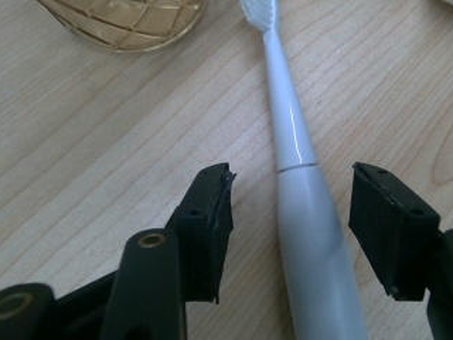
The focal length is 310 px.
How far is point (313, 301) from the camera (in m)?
0.102
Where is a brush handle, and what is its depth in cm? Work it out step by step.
Pixel: (317, 267)
Endpoints: (284, 262), (345, 250)
Apparent size = √((345 − 284)² + (262 − 250)²) = 62 px
Real size ≈ 2.2 cm
Distance from the camera = focal length × real size / apparent size = 310 × 2.2 / 62 = 11.0 cm
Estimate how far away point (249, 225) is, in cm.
12.5
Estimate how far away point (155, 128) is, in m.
0.130
